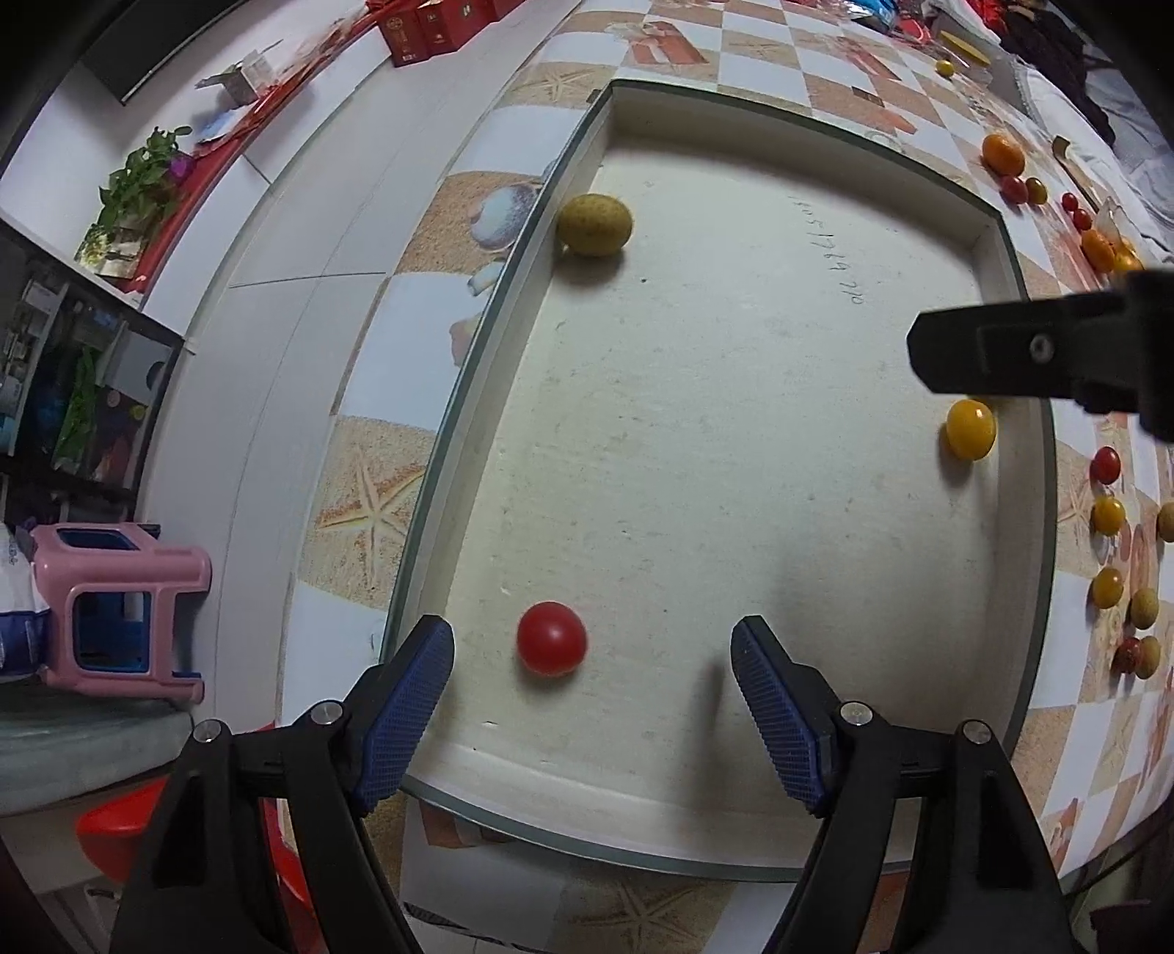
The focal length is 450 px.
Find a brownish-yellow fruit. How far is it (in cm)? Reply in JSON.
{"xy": [593, 227], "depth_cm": 13.9}
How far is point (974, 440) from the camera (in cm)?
12.1
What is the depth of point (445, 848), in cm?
12.7
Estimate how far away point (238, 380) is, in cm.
83.5
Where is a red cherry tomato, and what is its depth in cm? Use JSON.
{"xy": [552, 637], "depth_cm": 12.0}
